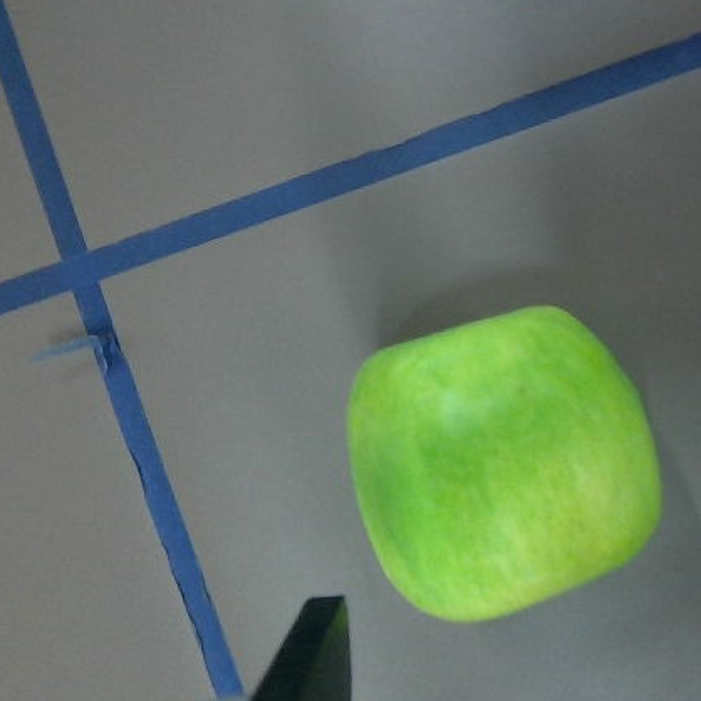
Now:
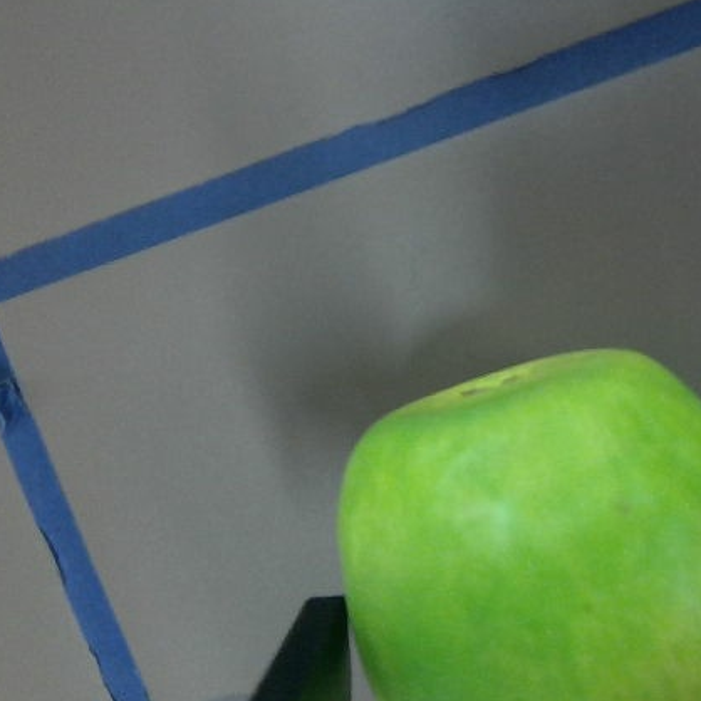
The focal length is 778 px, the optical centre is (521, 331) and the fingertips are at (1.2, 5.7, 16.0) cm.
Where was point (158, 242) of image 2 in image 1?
[232, 231]
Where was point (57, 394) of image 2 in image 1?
[147, 346]
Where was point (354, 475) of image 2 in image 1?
[358, 379]
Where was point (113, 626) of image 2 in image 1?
[180, 526]
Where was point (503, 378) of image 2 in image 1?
[464, 323]
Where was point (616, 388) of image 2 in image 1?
[528, 322]
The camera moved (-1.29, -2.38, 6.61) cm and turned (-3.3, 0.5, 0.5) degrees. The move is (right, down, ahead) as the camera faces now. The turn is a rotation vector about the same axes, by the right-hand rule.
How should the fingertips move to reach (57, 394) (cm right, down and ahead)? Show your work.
In image 1: (147, 346)
Lens distortion: small
Without the rotation = (147, 346) rotated by (3.3, -0.5, -0.5) degrees = (138, 304)
Parallax in y = 304 − 394 = -90 px
Pixels from centre = 304 − 331 = -27 px
Depth = (focal length × move down − pixels from centre × move ahead) ÷ parallax = (778 × (-2.38) − (-27) × 6.61) ÷ (-90) = (-1851.64 − (-178.47)) ÷ (-90) = -1673.17 ÷ (-90) = 18.6 cm
Right of the camera = (x − centre x) × depth ÷ focal length = (57 − 521) × 18.6 ÷ 778 = -11.1 cm
Down from the camera = (y − centre y) × depth ÷ focal length = (394 − 331) × 18.6 ÷ 778 = 1.5 cm
From the fingertips = (right, down, depth) − fingertips = (-11.1, 1.5, 18.6) − (1.2, 5.7, 16.0) = (-12.3, -4.2, 2.6) cm
If I closed now, would that point be between the fingertips? no
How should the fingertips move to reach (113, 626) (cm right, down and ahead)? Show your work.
In image 1: (180, 526)
Lens distortion: small
Without the rotation = (180, 526) rotated by (3.3, -0.5, -0.5) degrees = (178, 483)
Parallax in y = 483 − 626 = -143 px
Pixels from centre = 483 − 331 = 152 px
Depth = (focal length × move down − pixels from centre × move ahead) ÷ parallax = (778 × (-2.38) − 152 × 6.61) ÷ (-143) = (-1851.64 − 1004.72) ÷ (-143) = -2856.36 ÷ (-143) = 20.0 cm
Right of the camera = (x − centre x) × depth ÷ focal length = (113 − 521) × 20.0 ÷ 778 = -10.5 cm
Down from the camera = (y − centre y) × depth ÷ focal length = (626 − 331) × 20.0 ÷ 778 = 7.6 cm
From the fingertips = (right, down, depth) − fingertips = (-10.5, 7.6, 20.0) − (1.2, 5.7, 16.0) = (-11.7, 1.9, 4.0) cm
If I closed now, would that point be between the fingertips? no
